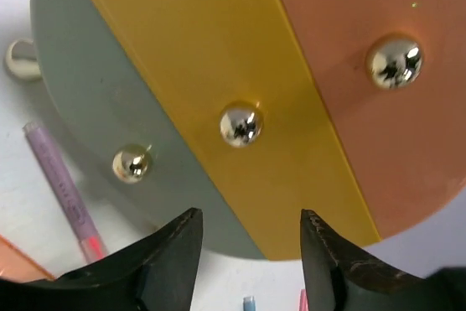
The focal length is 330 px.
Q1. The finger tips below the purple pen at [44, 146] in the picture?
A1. yes

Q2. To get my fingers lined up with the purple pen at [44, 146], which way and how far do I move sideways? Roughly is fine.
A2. 0.13 m to the left

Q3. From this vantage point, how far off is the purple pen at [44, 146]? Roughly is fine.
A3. 0.21 m

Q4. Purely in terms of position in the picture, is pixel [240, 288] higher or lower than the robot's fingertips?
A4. lower

